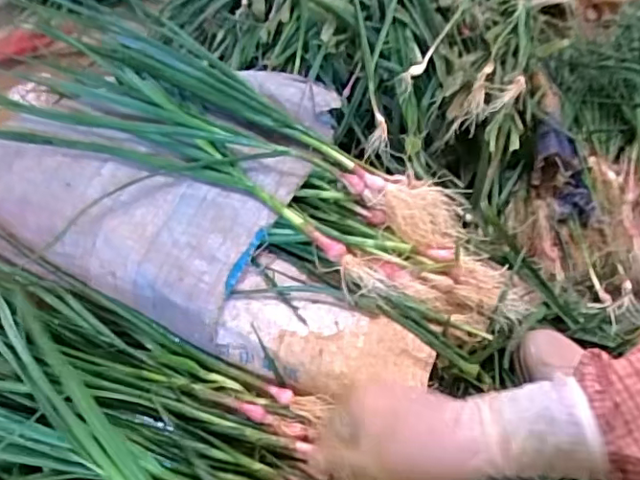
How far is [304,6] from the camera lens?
709mm

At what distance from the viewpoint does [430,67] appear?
687 millimetres

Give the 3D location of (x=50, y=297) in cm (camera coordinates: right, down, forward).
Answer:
(-25.6, 5.4, 51.1)

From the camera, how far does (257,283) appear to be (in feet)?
1.73

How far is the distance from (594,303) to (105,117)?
0.60 metres

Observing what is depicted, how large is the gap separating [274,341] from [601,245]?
465 mm

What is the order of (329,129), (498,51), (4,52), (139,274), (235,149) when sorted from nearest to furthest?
(139,274) < (235,149) < (329,129) < (498,51) < (4,52)

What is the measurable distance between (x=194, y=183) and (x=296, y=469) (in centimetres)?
28.7

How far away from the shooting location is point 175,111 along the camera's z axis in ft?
1.90

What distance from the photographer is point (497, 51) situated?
75.2 cm

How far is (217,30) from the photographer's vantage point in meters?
0.78

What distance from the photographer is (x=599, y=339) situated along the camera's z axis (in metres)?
0.64

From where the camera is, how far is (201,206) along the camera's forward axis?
1.799 ft

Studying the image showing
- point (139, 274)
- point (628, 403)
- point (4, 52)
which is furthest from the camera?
point (4, 52)

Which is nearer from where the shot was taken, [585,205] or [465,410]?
[465,410]

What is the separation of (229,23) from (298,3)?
96 millimetres

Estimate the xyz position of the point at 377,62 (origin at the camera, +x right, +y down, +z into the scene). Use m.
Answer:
(0.071, -0.222, 0.703)

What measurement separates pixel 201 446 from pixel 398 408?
18.2 centimetres

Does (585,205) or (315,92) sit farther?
(585,205)

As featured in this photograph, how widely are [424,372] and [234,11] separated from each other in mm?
530

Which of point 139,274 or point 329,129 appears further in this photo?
point 329,129

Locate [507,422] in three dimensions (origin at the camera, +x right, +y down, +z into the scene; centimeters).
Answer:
(11.2, 10.9, 34.3)

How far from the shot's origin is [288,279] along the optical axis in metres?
0.54
